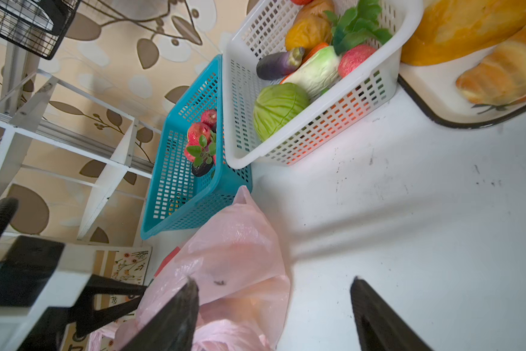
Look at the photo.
Lining up with the bag @ 255,304 — what's the left/right and up/down move for the gripper (mm)? No need to be exact.
Answer:
left by 23 / down by 148
Please say if the teal basket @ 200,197 is on the left or right of the tool.
Answer:
left
how far is the teal basket in front of gripper along the direction its pointing
Give it in mm. No need to be exact.
Answer:
198
What distance along the pointing axis separates the jaws from the bag @ 255,304 (mm)? No need to be exact.
Answer:
91
